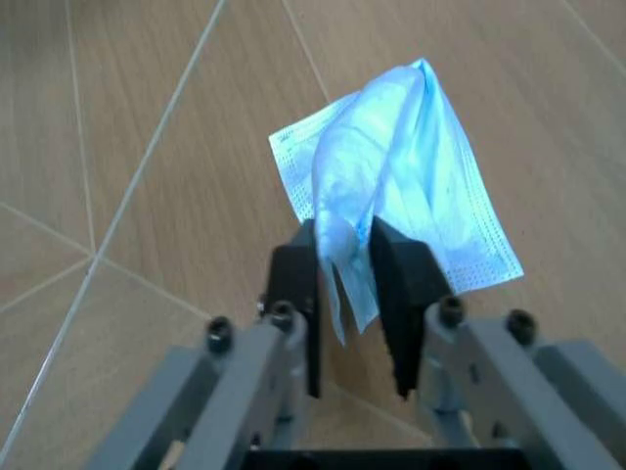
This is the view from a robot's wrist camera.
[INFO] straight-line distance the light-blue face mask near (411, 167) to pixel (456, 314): 72 mm
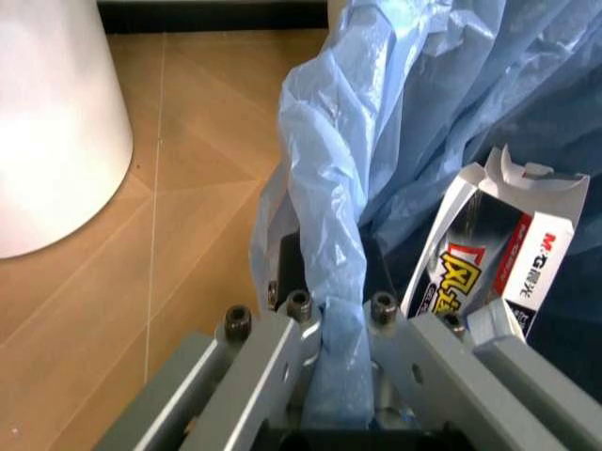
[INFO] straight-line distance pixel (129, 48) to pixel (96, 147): 384 mm
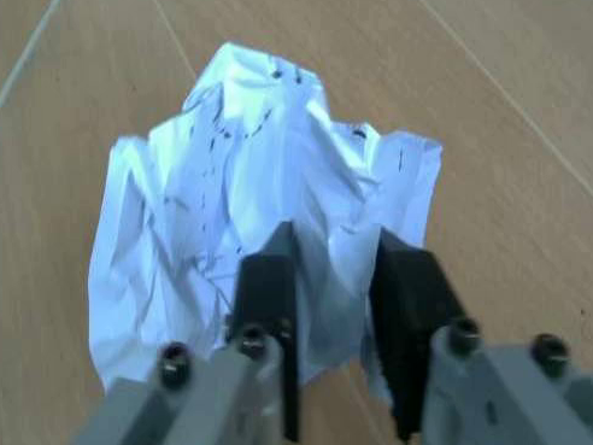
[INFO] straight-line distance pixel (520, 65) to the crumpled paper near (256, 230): 195 mm
